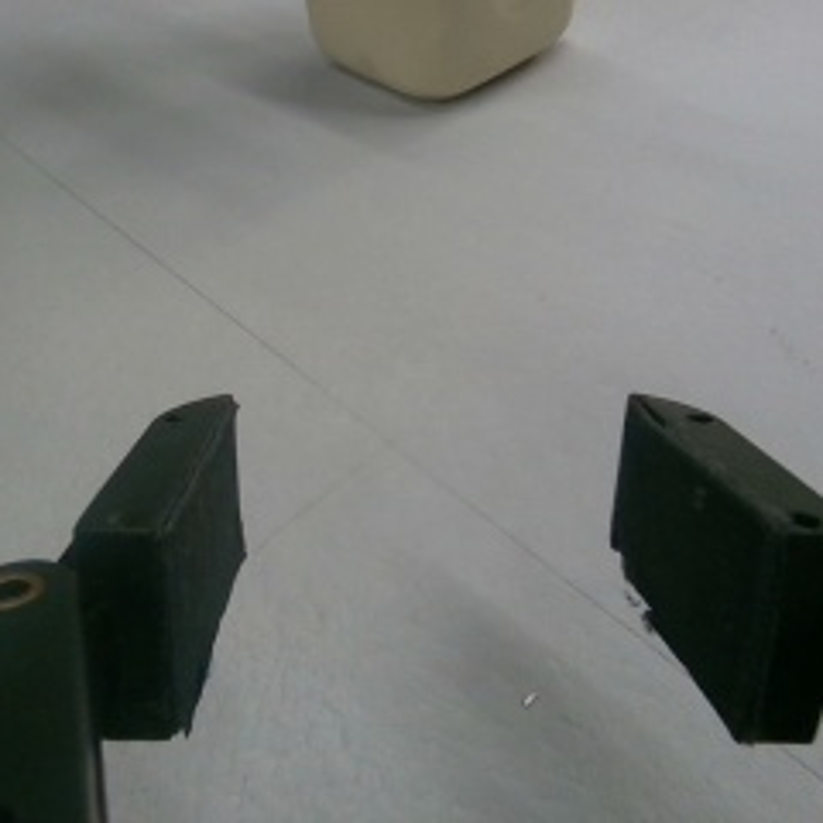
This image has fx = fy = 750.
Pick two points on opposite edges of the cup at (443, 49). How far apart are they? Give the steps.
Actual size ≈ 8.5 cm
Edges: (320, 49), (550, 49)
Size in the image = 550 - 320 = 230 px
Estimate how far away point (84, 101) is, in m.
0.30
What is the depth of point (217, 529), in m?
0.09
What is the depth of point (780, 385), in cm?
16.9
